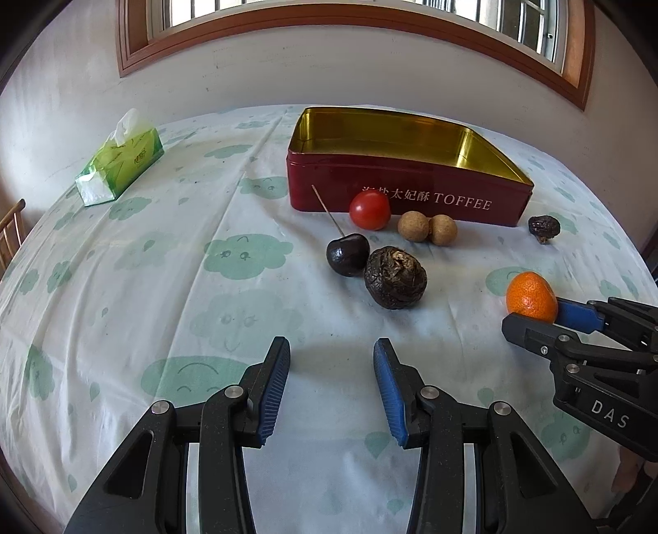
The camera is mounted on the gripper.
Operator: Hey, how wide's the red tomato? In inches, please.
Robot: about 1.2 inches
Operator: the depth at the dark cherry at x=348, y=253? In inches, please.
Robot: about 5.8 inches
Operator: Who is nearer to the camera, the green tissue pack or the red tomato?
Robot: the red tomato
